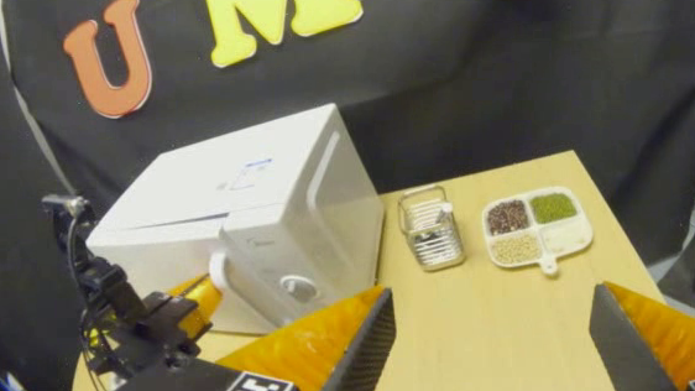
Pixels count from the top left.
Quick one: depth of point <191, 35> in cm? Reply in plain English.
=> The camera is separated from point <191, 35> by 80.1 cm.
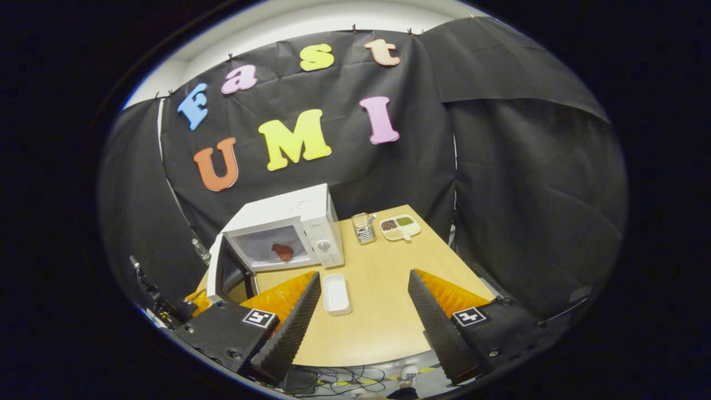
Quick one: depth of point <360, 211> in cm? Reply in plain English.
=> The camera is separated from point <360, 211> by 104.3 cm.
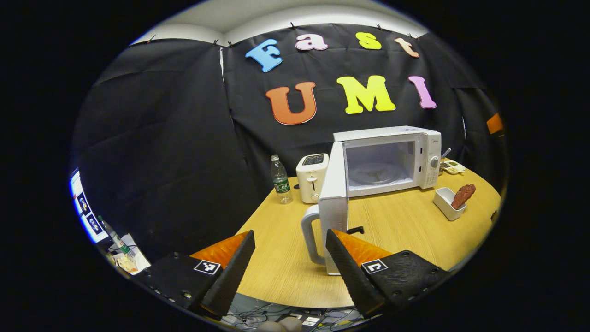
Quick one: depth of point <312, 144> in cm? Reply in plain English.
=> The camera is separated from point <312, 144> by 85.3 cm.
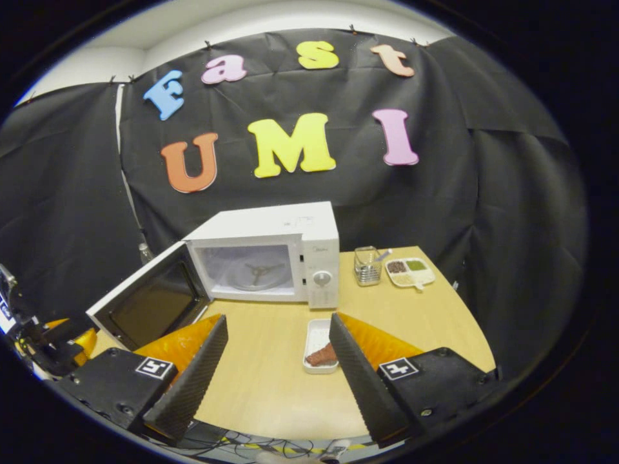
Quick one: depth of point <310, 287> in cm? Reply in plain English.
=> The camera is separated from point <310, 287> by 50.3 cm.
